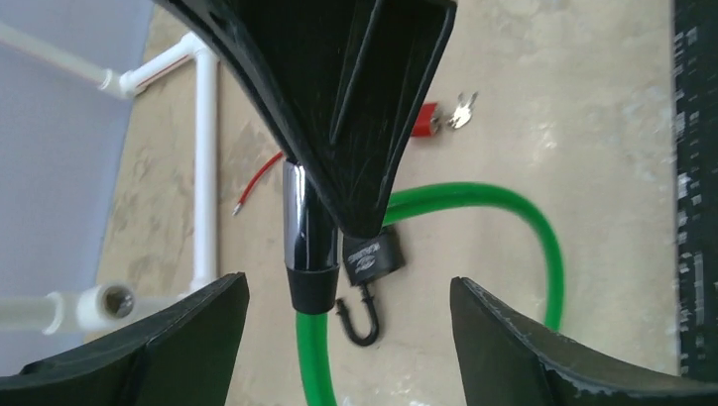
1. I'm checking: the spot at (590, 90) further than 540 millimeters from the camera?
No.
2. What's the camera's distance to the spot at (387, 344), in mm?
Approximately 377 millimeters.
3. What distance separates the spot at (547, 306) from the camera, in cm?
It's 30.8 centimeters away.
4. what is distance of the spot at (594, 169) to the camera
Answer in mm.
Somewhere near 325 millimeters.
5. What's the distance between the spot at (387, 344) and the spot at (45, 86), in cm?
Estimated: 59.5 centimeters.
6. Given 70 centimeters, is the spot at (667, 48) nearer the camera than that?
Yes.
